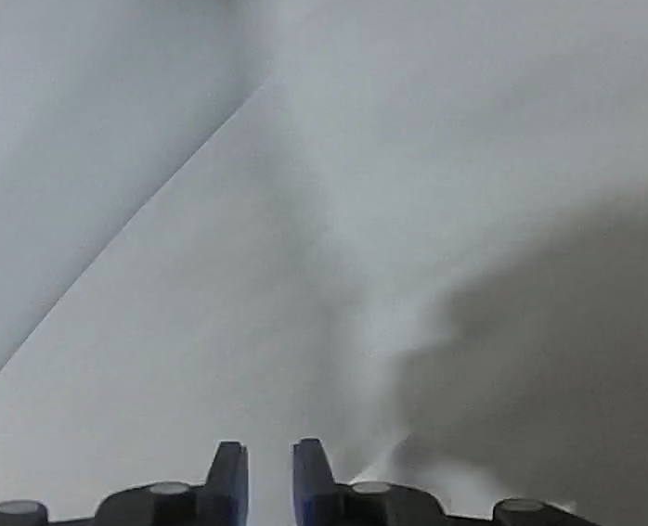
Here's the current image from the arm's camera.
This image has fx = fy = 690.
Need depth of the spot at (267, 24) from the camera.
around 37 cm
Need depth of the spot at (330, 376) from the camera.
around 22 cm
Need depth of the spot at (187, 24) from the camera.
around 42 cm
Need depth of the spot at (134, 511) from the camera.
around 9 cm
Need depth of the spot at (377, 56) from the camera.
around 23 cm
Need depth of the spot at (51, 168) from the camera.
around 46 cm
